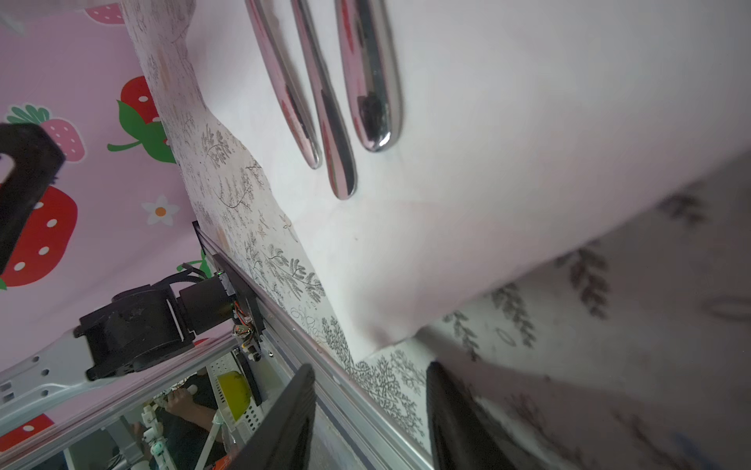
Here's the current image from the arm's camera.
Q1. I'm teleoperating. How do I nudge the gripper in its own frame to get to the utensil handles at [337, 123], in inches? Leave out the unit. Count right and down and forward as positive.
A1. -0.4, -3.0, 1.2

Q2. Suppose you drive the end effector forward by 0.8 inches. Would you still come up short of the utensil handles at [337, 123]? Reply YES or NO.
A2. YES

